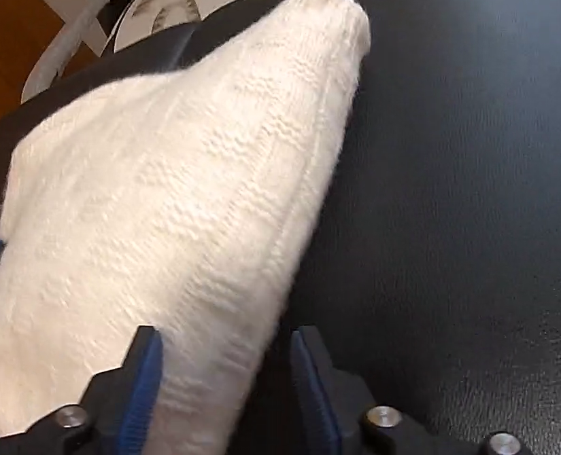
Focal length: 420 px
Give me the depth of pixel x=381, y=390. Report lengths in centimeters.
16.8 cm
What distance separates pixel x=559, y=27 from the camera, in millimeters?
216 mm
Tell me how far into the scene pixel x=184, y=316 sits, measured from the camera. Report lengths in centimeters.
14.4 cm
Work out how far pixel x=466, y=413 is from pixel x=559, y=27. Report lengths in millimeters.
250 mm
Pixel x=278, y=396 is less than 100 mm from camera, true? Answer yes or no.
No
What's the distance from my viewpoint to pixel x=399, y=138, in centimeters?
23.1 cm
